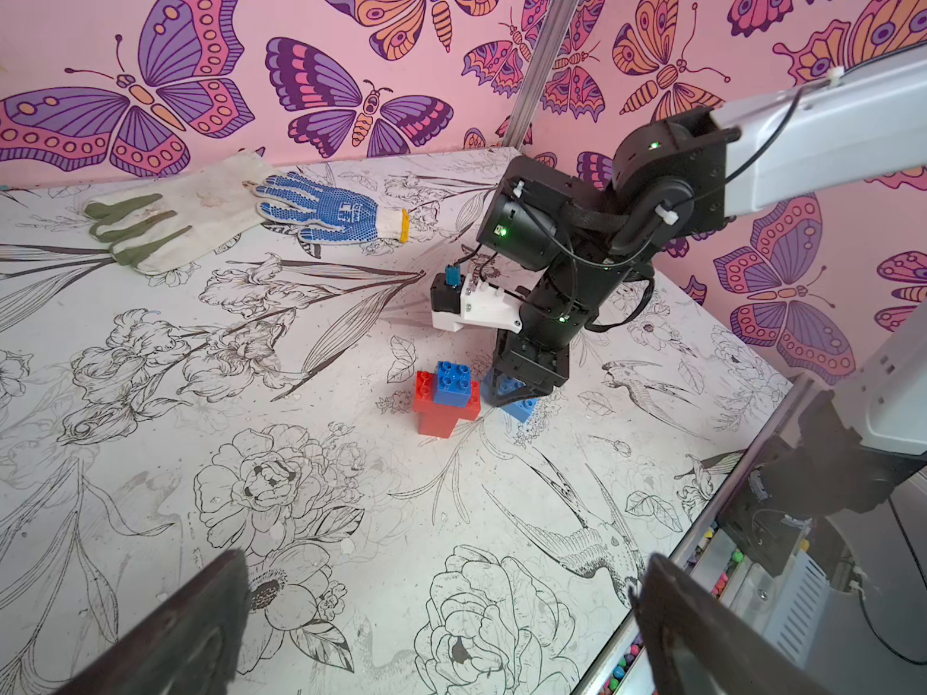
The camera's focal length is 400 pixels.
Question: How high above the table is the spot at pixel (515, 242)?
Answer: 18.9 centimeters

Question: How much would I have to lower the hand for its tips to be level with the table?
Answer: 25.5 centimeters

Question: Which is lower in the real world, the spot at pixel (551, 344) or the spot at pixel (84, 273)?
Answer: the spot at pixel (84, 273)

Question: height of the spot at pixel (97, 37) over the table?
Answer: 13.7 centimeters

